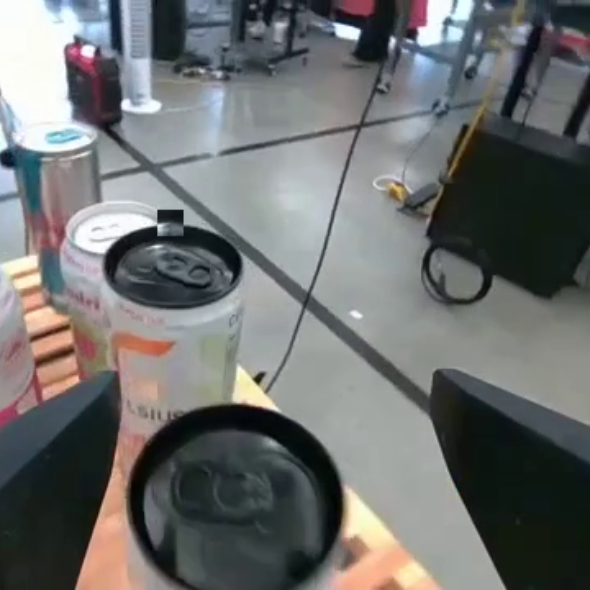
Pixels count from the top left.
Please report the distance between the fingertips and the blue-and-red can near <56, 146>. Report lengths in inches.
11.1 in
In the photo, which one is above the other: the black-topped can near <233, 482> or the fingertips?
the fingertips
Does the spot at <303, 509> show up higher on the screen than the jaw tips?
no
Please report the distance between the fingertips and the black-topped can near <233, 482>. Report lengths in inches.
1.5 in
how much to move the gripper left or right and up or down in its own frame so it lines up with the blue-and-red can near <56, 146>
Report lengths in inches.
4.8 in to the left, then 1.1 in up
